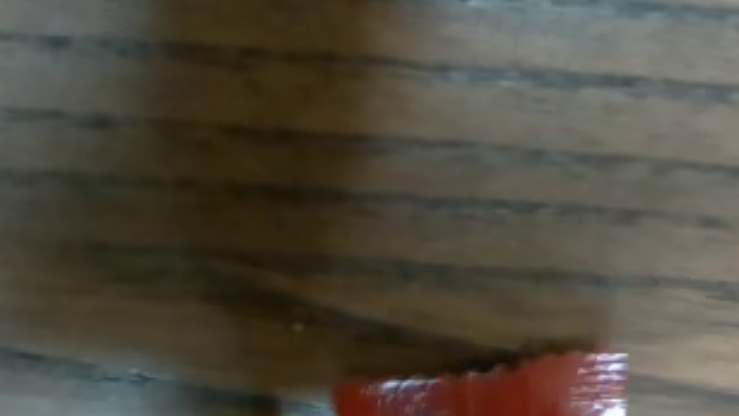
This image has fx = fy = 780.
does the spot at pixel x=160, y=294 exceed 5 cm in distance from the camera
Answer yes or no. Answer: yes
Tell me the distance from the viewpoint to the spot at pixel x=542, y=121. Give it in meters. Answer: 0.083 m
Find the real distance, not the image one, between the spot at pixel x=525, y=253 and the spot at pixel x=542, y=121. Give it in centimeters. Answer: 1.5 cm
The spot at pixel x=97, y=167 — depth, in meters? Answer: 0.080 m
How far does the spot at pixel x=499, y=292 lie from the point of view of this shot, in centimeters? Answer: 8.8 cm
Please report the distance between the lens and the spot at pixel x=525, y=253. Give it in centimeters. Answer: 8.7 cm
